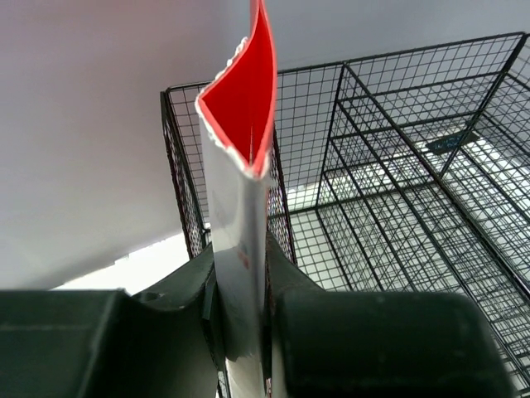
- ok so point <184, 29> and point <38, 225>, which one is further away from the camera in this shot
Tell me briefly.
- point <38, 225>
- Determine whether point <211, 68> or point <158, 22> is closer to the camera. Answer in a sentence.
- That's point <158, 22>.
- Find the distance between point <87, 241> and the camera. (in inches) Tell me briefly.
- 16.9 inches, roughly.
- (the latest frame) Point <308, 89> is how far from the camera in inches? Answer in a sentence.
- It's 15.8 inches away.
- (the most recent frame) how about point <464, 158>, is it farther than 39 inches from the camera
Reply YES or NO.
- NO
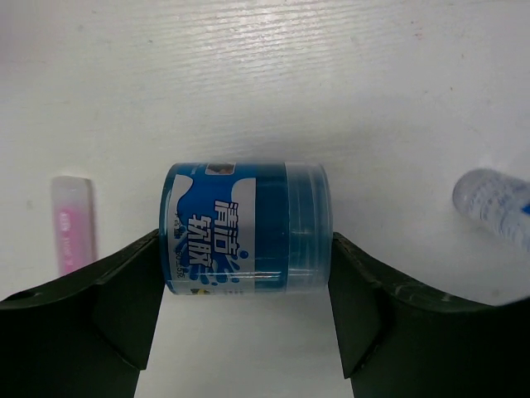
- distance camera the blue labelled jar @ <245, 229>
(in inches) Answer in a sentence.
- Its depth is about 4.9 inches.
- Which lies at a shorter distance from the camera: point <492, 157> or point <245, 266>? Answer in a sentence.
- Point <245, 266> is in front.
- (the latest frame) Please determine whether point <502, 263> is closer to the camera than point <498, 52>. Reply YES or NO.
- NO
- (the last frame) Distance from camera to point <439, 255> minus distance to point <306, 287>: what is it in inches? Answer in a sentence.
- Point <439, 255> is 3.4 inches farther back.
